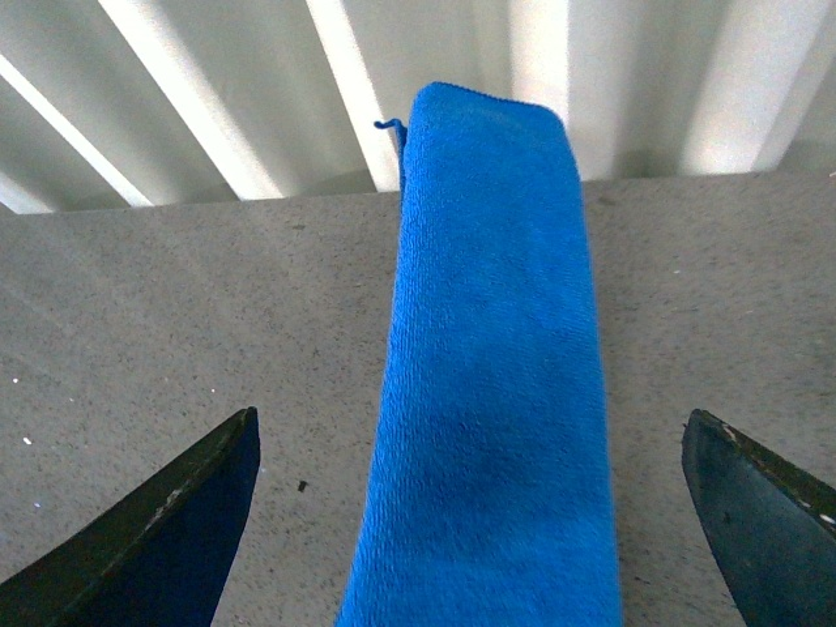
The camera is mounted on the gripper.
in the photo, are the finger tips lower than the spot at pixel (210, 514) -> no
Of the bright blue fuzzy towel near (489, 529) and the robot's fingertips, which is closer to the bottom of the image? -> the bright blue fuzzy towel near (489, 529)
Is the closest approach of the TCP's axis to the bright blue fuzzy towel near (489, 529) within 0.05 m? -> no
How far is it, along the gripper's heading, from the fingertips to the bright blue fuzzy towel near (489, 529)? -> 5.3 cm
